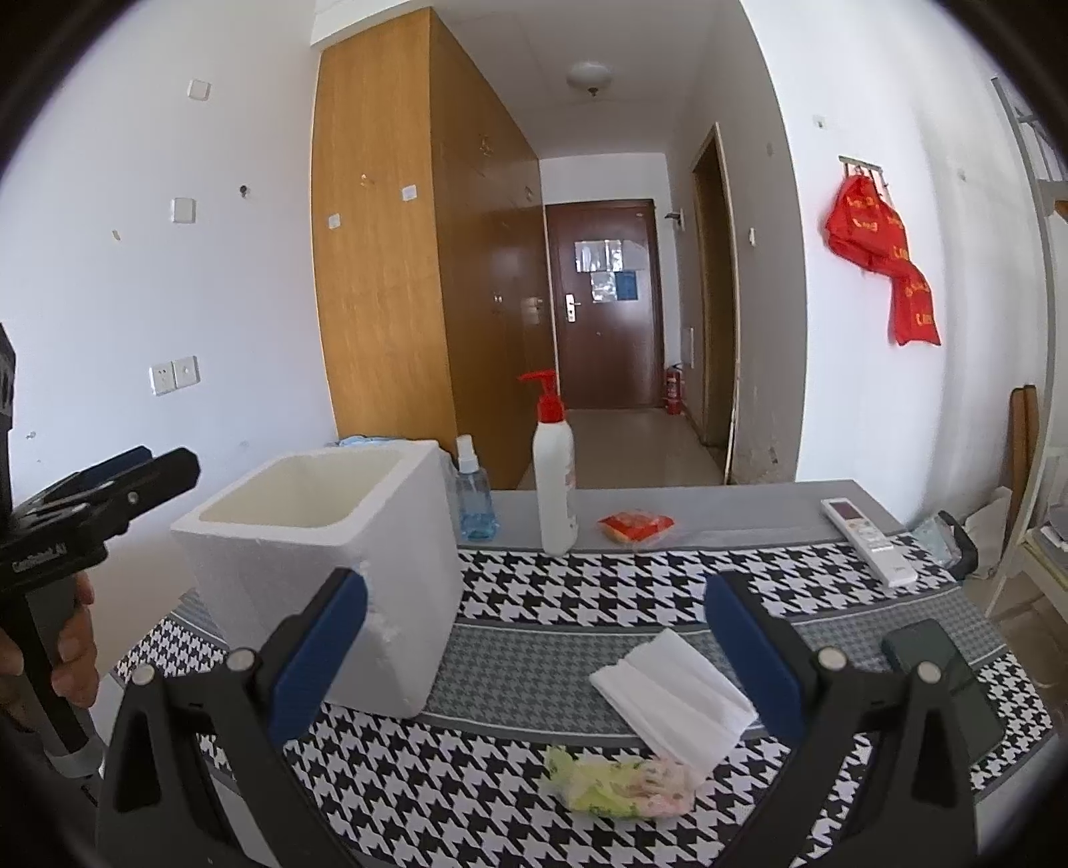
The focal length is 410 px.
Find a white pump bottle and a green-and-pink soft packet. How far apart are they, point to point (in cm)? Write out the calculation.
White pump bottle: pixel (555, 481), depth ≈ 41.9 cm
Green-and-pink soft packet: pixel (620, 778), depth ≈ 17.6 cm
Offset across the image ≈ 16.0 cm
Depth offset = 41.9 - 17.6 = 24.3 cm
Total distance = √(offset across the image² + depth offset²) = √(16.0² + 24.3²) = 29.1 cm
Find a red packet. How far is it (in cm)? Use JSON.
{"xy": [633, 525], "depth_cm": 45.1}
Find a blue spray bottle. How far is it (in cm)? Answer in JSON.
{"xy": [472, 495], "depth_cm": 47.8}
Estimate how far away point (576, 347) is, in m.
3.807
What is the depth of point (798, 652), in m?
0.066
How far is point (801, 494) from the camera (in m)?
0.504
